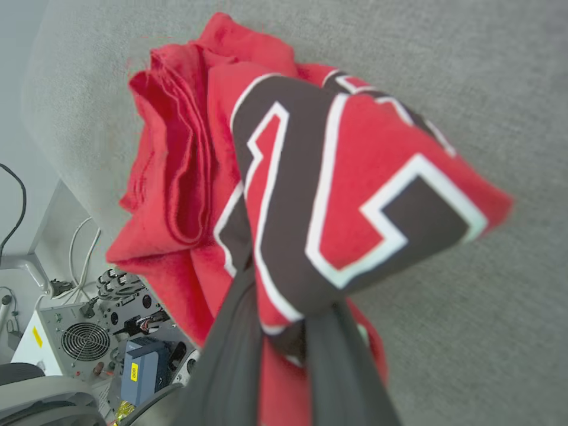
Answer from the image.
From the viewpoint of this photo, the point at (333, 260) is 6.0 cm away.
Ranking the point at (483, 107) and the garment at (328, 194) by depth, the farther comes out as the point at (483, 107).
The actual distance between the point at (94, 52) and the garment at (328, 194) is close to 37.0 cm.
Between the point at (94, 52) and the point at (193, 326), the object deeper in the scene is the point at (94, 52).
